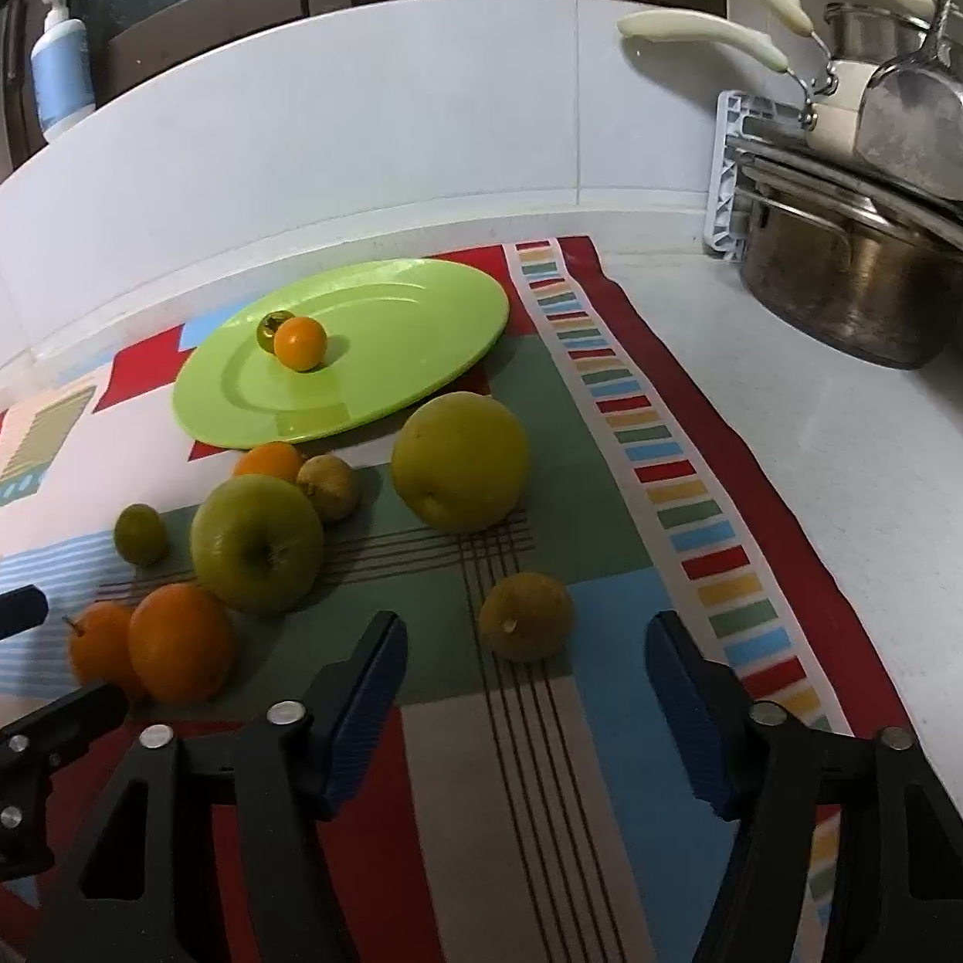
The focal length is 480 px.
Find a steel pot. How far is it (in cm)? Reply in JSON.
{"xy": [852, 300], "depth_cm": 25.1}
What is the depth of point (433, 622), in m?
0.156
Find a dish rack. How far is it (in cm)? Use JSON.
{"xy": [732, 176], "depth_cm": 32.1}
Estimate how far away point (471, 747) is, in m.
0.126
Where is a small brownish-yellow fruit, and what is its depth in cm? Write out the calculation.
Location: (527, 616)
Edge pixels: (477, 617), (574, 617)
Size in the image = 574 - 477 = 97 px
Physical size: about 2.8 cm
Depth = focal length * physical size / size in the image = 480 * 2.8 / 97 = 13.9 cm
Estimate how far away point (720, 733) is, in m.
0.070
